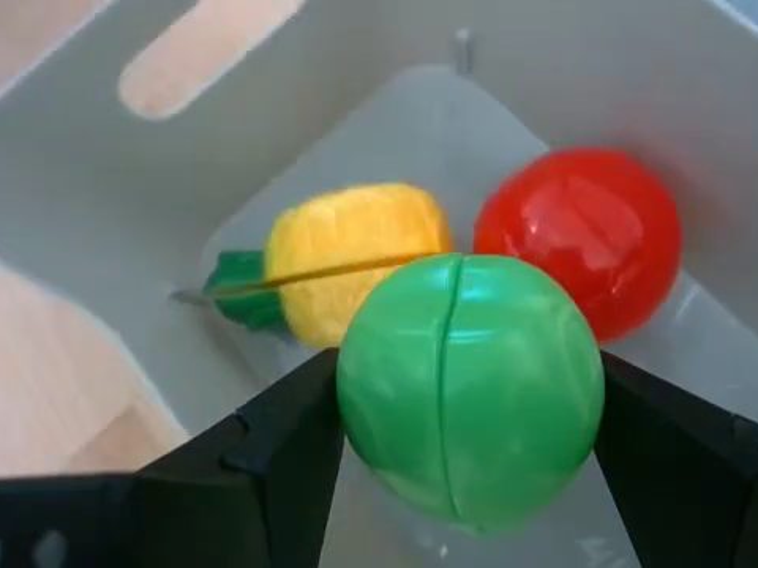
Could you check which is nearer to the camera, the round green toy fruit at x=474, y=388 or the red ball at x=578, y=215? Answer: the round green toy fruit
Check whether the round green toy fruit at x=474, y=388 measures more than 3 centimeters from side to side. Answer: yep
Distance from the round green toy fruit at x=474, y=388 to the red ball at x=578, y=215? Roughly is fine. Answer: about 0.06 meters
